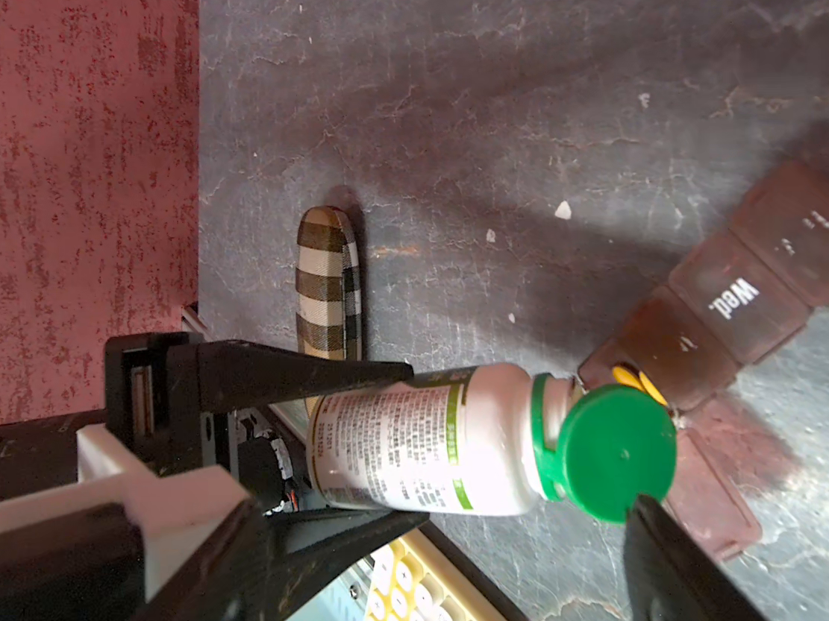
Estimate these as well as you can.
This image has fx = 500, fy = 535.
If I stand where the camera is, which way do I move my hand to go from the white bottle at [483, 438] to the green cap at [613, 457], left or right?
Right.
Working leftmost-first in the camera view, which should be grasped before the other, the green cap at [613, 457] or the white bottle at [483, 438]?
The white bottle.
